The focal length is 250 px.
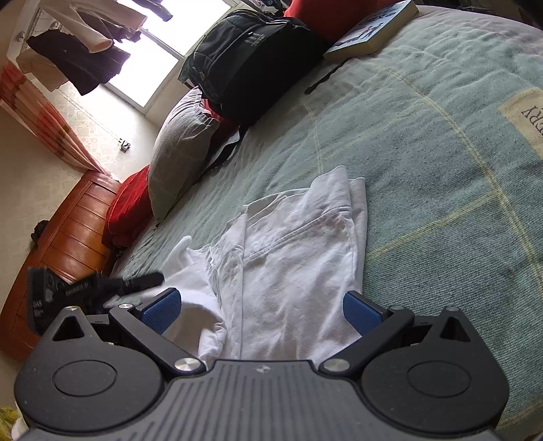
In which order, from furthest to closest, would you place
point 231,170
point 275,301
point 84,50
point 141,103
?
point 141,103, point 84,50, point 231,170, point 275,301

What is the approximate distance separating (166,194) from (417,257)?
0.826 m

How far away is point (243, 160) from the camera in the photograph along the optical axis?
522mm

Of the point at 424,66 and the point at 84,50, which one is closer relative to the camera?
the point at 424,66

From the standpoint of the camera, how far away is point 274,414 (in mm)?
42

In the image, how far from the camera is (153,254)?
702mm

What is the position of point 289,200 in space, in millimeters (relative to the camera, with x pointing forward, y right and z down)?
(271, 29, -34)

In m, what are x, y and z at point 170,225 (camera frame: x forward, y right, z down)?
(0.733, -0.279, -0.022)

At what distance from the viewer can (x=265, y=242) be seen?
26.7cm

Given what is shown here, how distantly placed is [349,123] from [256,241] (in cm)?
19.2

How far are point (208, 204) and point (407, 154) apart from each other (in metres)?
0.426

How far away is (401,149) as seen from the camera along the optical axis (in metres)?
0.208

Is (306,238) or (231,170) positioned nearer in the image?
(306,238)

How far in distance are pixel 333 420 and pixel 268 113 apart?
64.8 centimetres

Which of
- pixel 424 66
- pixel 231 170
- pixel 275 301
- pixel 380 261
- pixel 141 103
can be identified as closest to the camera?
pixel 380 261

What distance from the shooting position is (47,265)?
1.086 m

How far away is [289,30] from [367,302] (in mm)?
621

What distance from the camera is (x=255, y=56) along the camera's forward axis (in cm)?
49.3

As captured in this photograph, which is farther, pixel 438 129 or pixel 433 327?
pixel 438 129

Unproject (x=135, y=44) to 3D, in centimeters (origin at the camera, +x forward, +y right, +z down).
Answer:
(179.4, -128.3, -190.0)

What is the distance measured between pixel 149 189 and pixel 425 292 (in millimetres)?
946

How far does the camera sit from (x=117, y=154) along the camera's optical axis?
1.980 meters

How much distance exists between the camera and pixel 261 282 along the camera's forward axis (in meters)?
0.237
